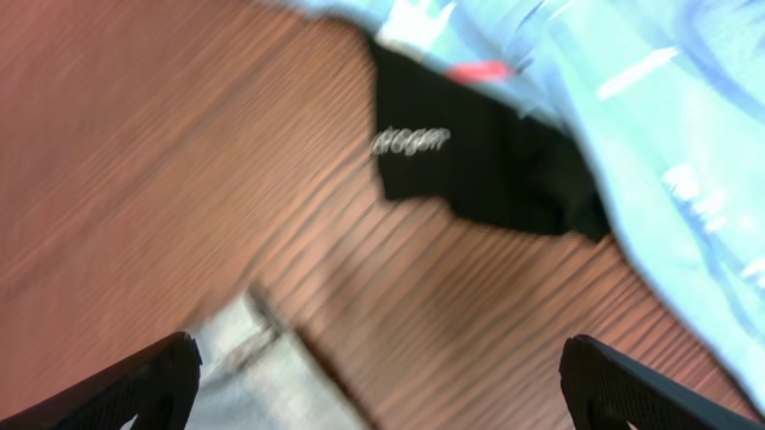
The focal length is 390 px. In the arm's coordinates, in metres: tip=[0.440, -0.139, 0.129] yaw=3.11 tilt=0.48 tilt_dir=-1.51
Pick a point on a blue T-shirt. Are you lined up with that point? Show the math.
Blue T-shirt: at (669, 143)
Going straight down, the gripper lands at: (391, 284)
Error right in the image ≈ 0.145 m
Error up in the image ≈ 0.078 m
Image right, in the arm's axes = (cos(yaw), sin(yaw)) = (cos(3.11), sin(3.11)) = (-1.000, 0.032)
Image up, in the arm's axes = (-sin(yaw), cos(yaw)) = (-0.032, -1.000)
Move = error right * image right + error up * image up = 0.145 * (-1.000, 0.032) + 0.078 * (-0.032, -1.000) = (-0.147, -0.073) m
Target = tip + move = (0.440, -0.139) + (-0.147, -0.073) = (0.293, -0.212) m
Distance to move = sqrt((-0.147)^2 + (-0.073)^2) = 0.164 m
Lined up (within 0.02 m)? 0.164 >= 0.02, so no
